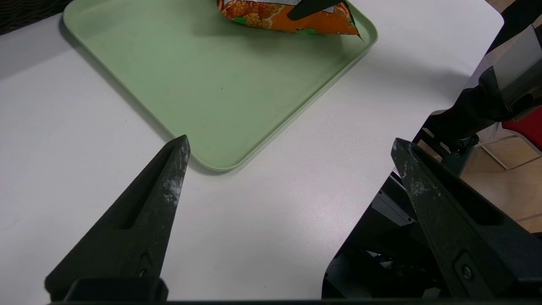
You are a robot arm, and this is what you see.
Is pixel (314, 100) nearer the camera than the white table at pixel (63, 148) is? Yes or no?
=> No
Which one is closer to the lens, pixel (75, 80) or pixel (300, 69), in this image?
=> pixel (75, 80)
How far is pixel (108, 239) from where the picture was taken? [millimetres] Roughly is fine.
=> 70
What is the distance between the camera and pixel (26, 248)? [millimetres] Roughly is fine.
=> 223
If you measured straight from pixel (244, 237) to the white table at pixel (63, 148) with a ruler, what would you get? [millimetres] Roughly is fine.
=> 196
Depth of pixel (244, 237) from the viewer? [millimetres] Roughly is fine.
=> 276
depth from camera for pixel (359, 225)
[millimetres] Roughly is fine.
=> 396
